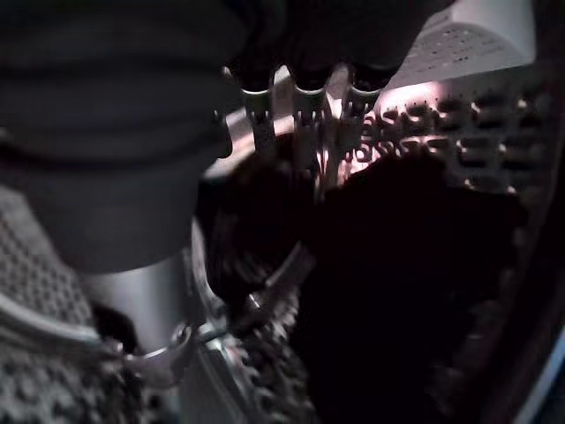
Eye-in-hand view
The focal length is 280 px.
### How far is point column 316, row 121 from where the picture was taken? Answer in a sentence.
From the lens, point column 316, row 121 is about 5.2 in away.

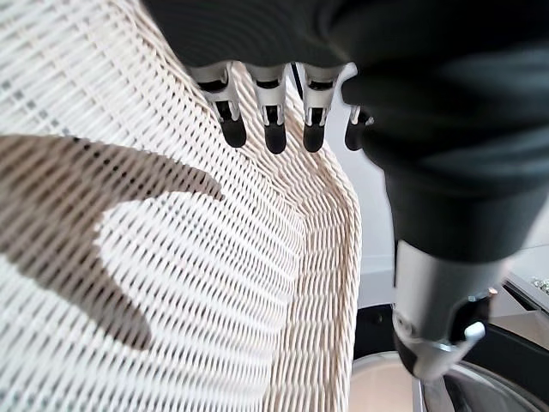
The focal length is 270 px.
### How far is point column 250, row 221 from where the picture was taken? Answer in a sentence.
From the lens, point column 250, row 221 is about 9.6 in away.

